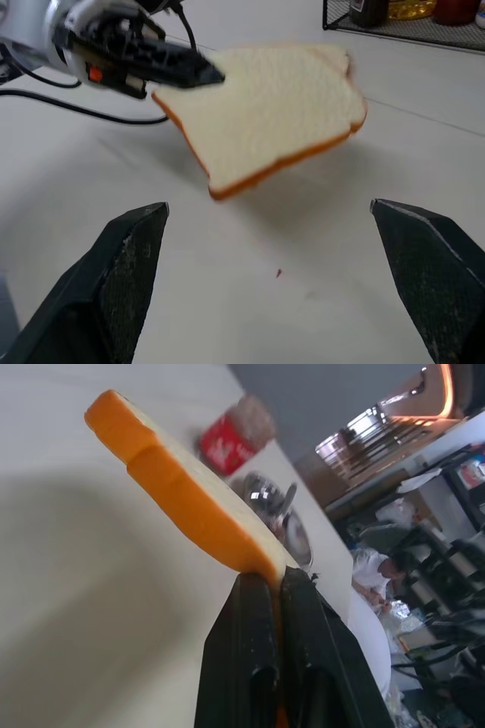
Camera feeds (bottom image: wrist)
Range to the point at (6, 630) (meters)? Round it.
0.12

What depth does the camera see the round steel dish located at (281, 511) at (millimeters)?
394

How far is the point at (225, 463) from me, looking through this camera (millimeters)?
342

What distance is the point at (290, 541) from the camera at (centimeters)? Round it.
38

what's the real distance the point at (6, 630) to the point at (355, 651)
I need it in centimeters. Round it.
13

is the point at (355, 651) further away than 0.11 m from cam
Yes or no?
no

